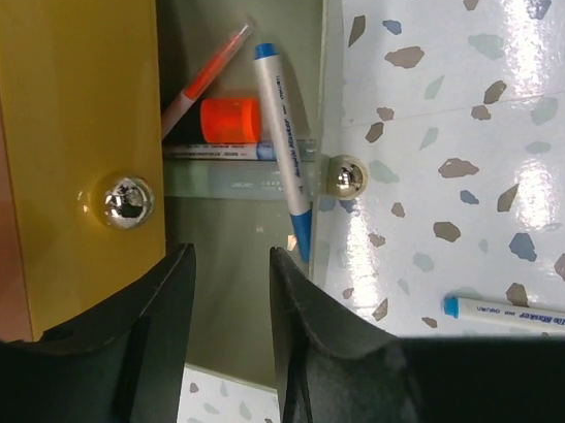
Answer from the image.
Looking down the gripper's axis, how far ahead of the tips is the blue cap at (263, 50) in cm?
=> 11.3
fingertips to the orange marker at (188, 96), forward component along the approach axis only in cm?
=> 10.9
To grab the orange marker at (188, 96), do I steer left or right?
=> left
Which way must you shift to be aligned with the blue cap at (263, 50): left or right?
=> right
